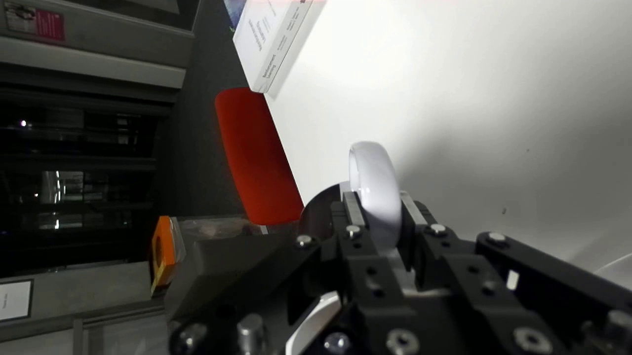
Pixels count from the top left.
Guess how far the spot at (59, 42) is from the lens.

3.48 m

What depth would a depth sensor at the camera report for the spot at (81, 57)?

3.65 m

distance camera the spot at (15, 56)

3.43 m

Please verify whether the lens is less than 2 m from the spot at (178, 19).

No

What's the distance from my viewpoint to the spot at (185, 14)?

4.09 m

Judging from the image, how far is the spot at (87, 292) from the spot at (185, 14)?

3.35 m

